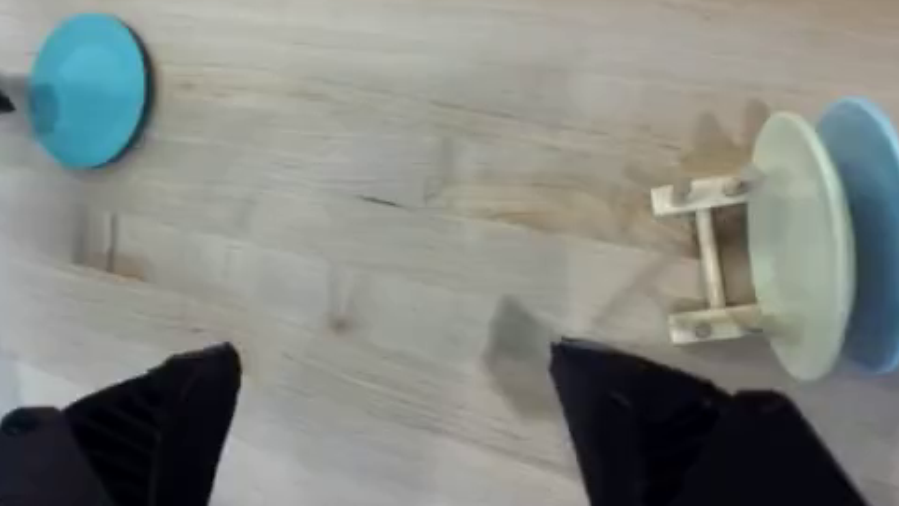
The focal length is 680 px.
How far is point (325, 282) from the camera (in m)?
0.45
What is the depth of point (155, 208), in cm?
50.2
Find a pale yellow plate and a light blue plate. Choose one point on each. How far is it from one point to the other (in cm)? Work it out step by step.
Pale yellow plate: at (795, 245), depth ≈ 29.0 cm
Light blue plate: at (886, 226), depth ≈ 24.7 cm
Gap across the image ≈ 0.9 cm
Depth gap = 29.0 - 24.7 = 4.3 cm
Distance = sqrt(gap across the image^2 + depth gap^2) = sqrt(0.9^2 + 4.3^2) = 4.4 cm
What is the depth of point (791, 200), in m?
0.29
